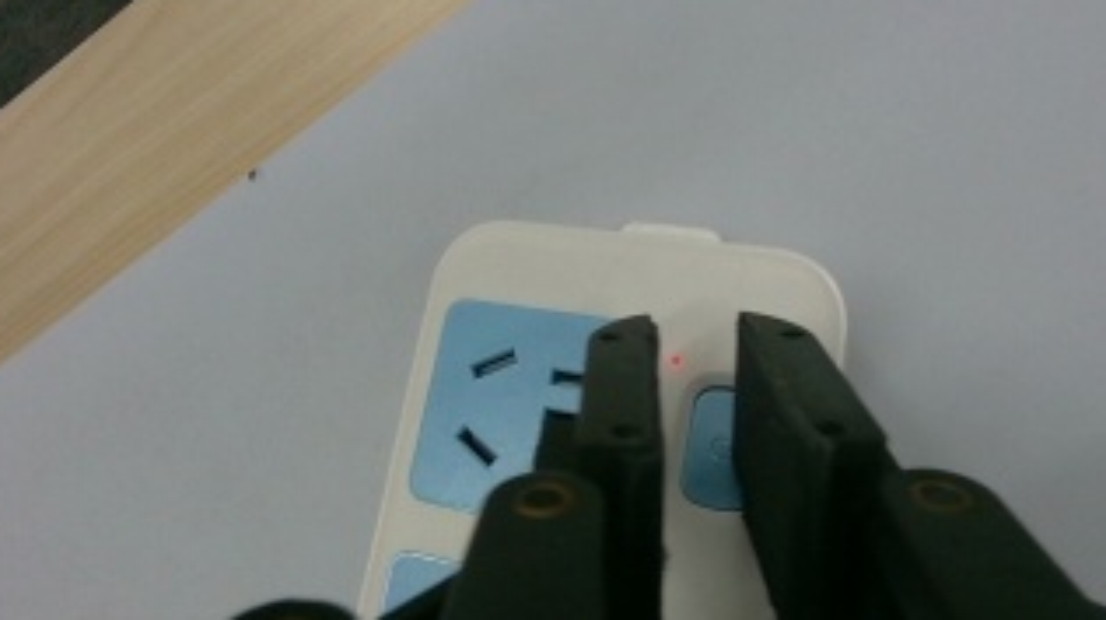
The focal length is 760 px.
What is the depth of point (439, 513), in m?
0.12
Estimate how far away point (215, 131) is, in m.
0.22
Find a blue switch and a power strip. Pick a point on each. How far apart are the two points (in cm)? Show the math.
Blue switch: pixel (708, 478), depth ≈ 11.5 cm
Power strip: pixel (533, 281), depth ≈ 12.9 cm
Difference in the image plane ≈ 4.2 cm
Depth difference = 12.9 − 11.5 = 1.4 cm
Straight-line distance = √(difference in the image plane² + depth difference²) = √(4.2² + 1.4²) = 4.4 cm
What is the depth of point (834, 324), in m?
0.12
